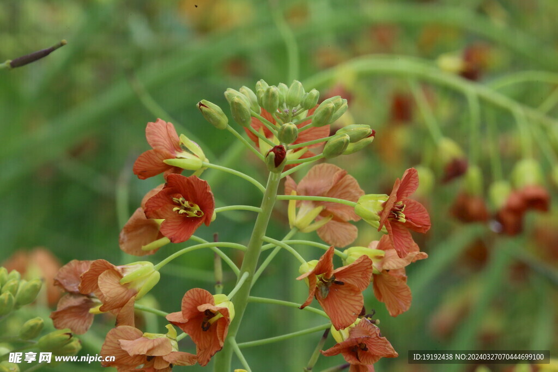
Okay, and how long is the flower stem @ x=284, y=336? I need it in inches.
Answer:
~0.8in
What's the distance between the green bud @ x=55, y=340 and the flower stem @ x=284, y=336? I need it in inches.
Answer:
~2.0in
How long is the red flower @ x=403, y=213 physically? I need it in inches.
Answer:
~0.7in
